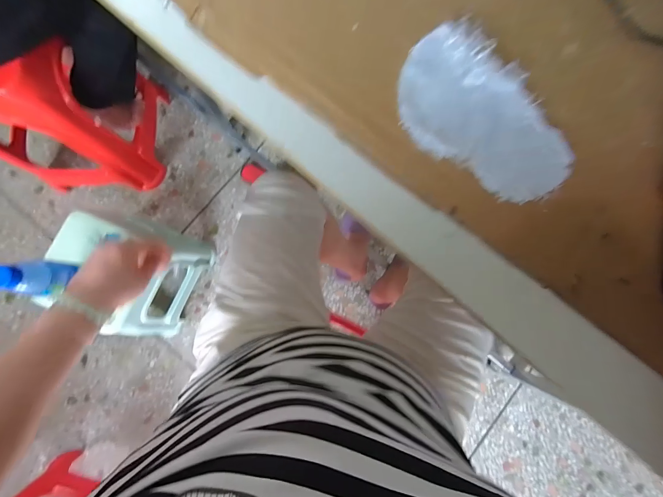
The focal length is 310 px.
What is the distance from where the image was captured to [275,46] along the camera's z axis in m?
0.24

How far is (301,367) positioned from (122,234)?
728 mm

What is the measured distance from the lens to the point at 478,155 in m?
0.23

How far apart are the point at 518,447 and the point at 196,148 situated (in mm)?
1432

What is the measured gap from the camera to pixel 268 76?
240 mm

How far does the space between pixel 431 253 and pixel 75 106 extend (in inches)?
35.87

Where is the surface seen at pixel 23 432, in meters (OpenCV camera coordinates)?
(-0.264, 0.158, 0.262)

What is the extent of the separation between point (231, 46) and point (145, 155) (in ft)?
2.84

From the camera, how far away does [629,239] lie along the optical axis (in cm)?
22.1

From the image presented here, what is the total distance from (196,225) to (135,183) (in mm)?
238

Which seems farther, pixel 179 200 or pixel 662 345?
pixel 179 200

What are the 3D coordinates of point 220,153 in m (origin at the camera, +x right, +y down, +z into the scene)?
(-0.384, -0.330, 1.058)

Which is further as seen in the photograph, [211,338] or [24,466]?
[24,466]

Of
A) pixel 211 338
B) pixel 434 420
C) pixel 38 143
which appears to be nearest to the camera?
pixel 434 420

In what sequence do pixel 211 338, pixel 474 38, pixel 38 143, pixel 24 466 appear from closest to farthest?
1. pixel 474 38
2. pixel 211 338
3. pixel 24 466
4. pixel 38 143

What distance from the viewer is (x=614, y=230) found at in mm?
226

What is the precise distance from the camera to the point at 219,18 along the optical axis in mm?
241

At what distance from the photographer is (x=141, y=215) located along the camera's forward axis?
101.4 cm

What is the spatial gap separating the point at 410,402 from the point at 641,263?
0.20 meters

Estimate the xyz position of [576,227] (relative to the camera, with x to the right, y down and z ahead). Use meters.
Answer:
(0.187, -0.016, 0.233)

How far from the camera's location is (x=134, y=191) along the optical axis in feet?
3.32

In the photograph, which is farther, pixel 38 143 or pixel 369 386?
pixel 38 143

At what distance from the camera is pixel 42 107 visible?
0.67 meters
